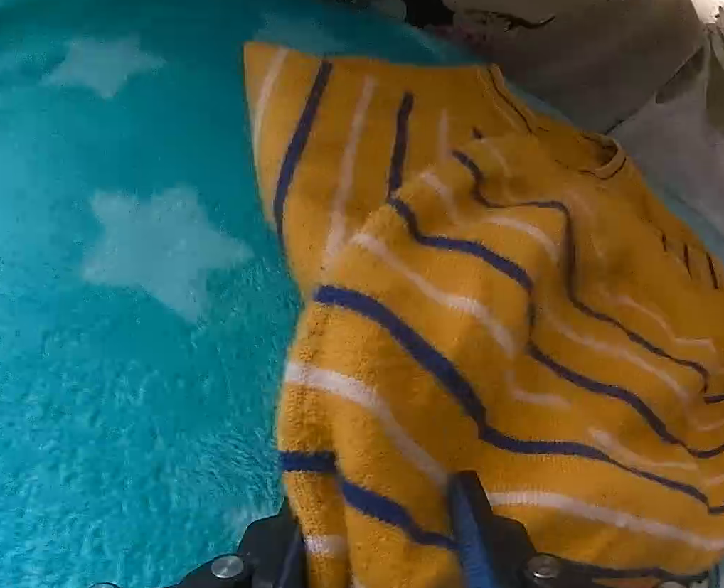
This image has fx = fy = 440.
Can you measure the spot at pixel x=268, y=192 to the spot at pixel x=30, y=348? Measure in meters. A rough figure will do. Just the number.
0.10

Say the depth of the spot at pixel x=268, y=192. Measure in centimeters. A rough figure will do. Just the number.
15

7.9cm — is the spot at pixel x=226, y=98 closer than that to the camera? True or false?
false

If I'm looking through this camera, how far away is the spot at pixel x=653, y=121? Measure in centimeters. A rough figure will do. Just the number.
32

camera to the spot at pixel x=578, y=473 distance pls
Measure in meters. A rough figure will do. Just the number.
0.13

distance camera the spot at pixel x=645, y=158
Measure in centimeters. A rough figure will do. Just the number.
36

